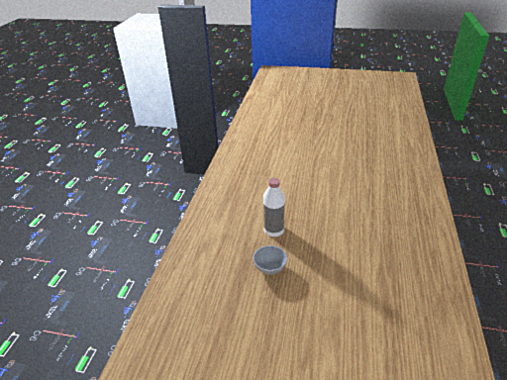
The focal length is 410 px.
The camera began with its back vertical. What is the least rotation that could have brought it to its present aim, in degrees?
38°
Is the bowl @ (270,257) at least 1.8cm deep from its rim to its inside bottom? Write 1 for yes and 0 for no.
1
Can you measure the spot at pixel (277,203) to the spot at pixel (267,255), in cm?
14.5cm
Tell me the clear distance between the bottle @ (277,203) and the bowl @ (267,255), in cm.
7.7cm
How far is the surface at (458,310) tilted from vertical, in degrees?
90°
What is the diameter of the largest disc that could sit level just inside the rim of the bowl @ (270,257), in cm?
8.4cm
